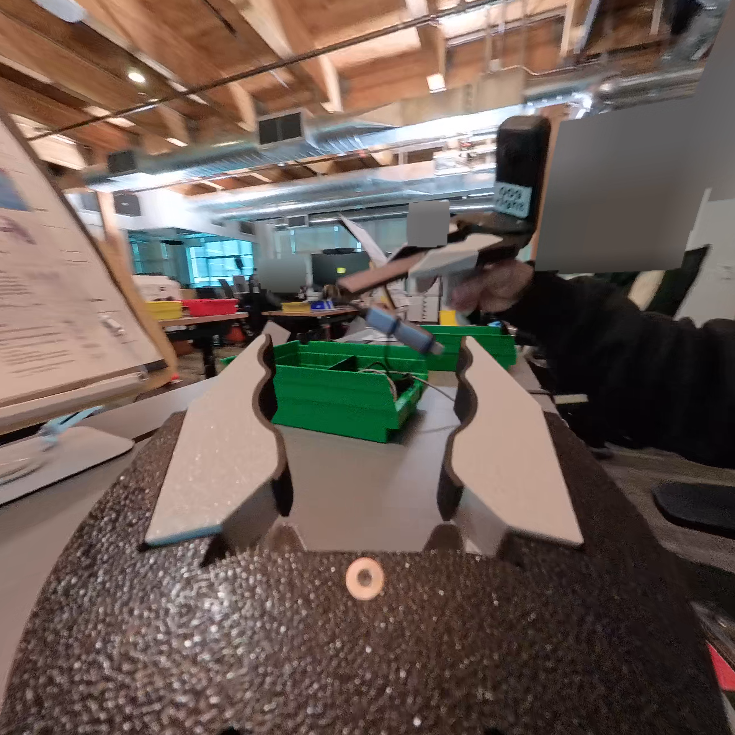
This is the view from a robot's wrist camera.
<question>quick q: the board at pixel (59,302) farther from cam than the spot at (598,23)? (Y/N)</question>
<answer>N</answer>
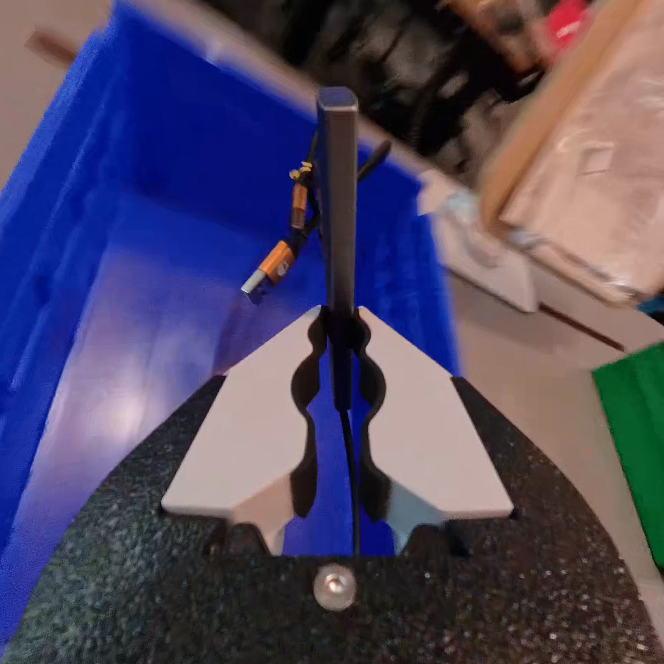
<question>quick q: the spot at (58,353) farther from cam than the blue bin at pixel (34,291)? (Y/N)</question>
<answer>Y</answer>
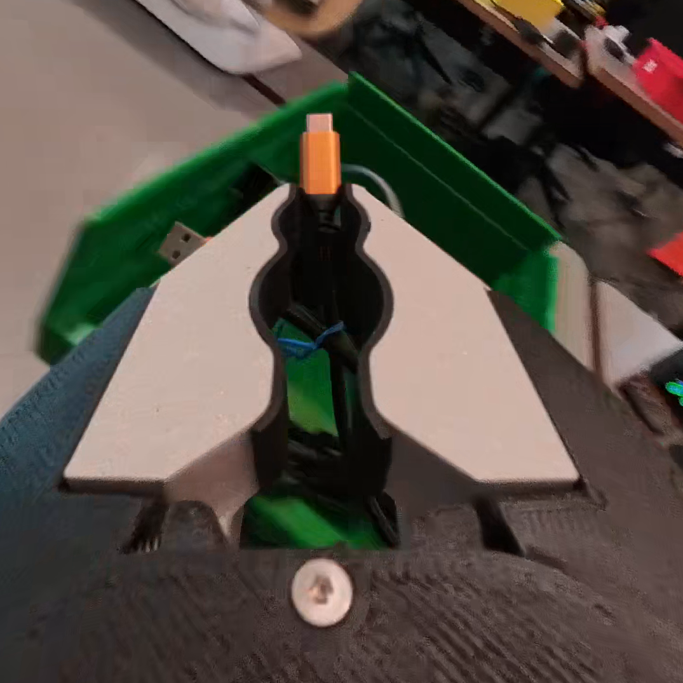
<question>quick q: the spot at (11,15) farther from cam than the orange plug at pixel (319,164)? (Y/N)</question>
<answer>Y</answer>
